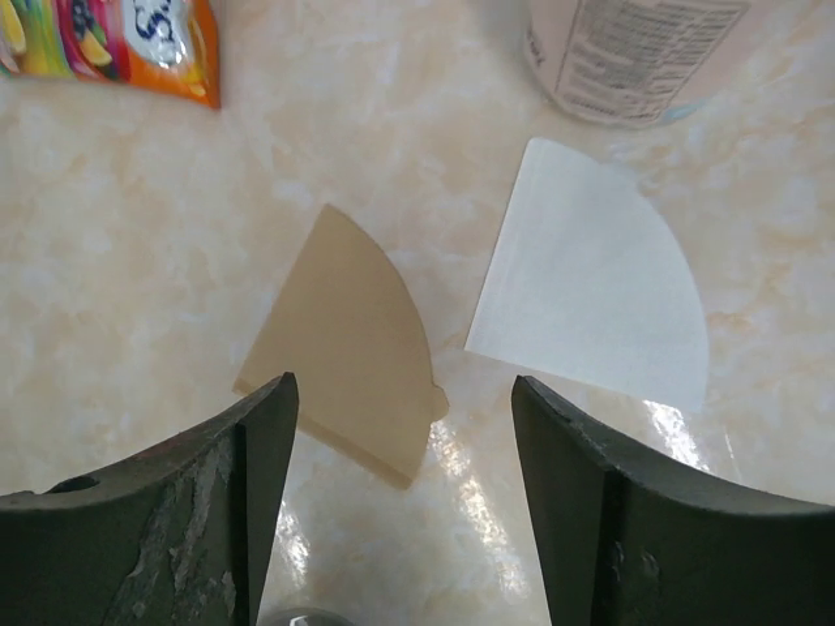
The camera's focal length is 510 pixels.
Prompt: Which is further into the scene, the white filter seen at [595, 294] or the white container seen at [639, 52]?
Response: It would be the white filter.

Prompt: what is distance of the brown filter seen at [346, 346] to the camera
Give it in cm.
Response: 28.0 centimeters from the camera.

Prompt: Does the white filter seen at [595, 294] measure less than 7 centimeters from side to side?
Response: No.

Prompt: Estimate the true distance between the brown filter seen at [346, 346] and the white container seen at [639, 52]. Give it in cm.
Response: About 19.0 centimeters, straight-line.

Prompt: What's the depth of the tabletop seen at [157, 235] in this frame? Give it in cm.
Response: It's 30.1 centimeters away.

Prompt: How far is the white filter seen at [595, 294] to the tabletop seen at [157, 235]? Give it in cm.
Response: They're about 25.1 centimeters apart.

